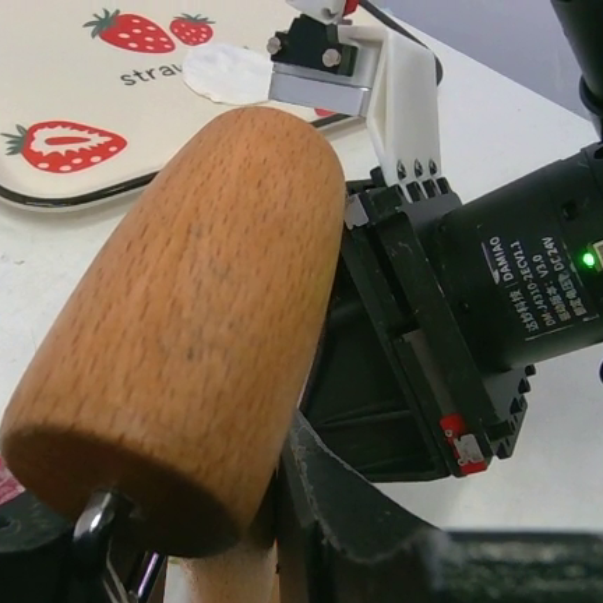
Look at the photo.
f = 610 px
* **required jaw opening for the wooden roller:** 0.032 m
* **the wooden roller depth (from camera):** 0.070 m
